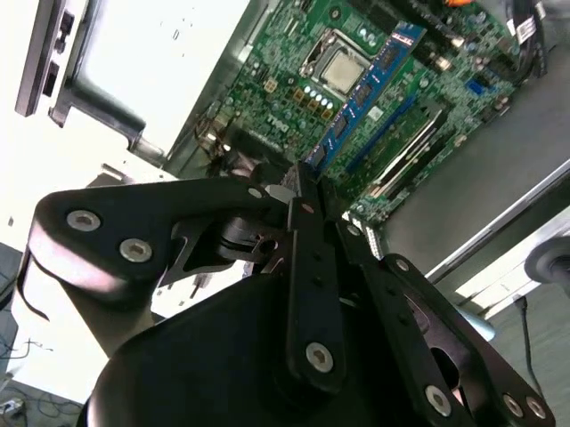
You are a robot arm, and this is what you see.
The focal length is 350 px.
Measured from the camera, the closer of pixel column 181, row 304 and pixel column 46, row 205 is pixel column 46, row 205.
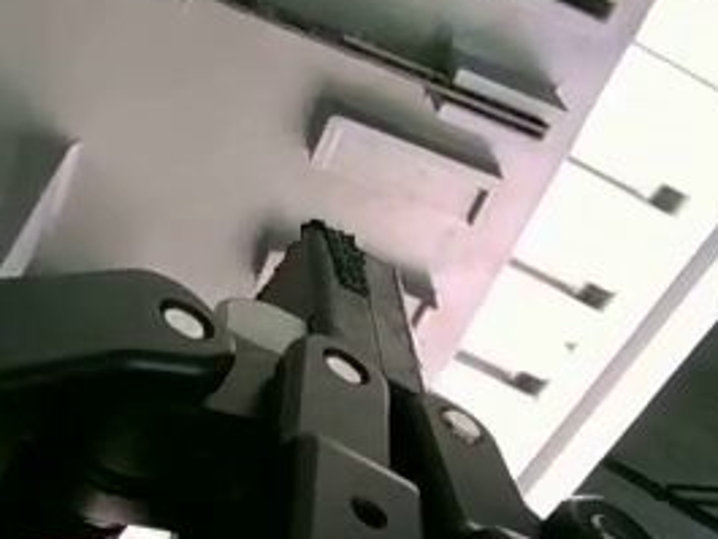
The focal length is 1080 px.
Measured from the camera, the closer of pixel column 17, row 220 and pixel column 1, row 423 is pixel column 1, row 423.
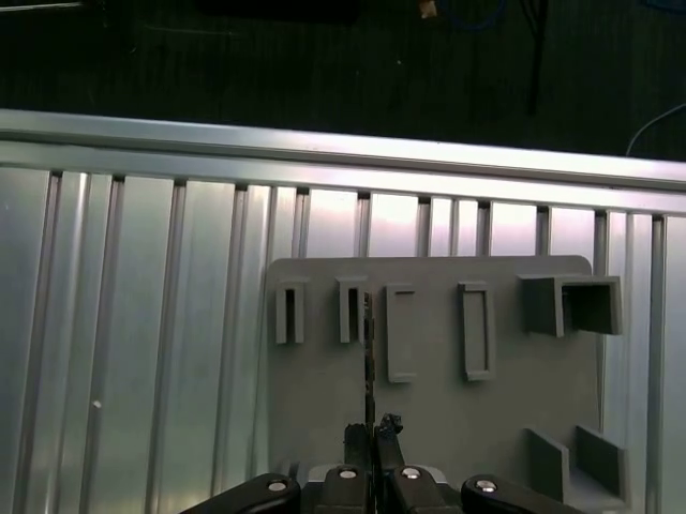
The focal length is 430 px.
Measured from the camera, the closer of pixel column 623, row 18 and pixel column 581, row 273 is pixel column 581, row 273.
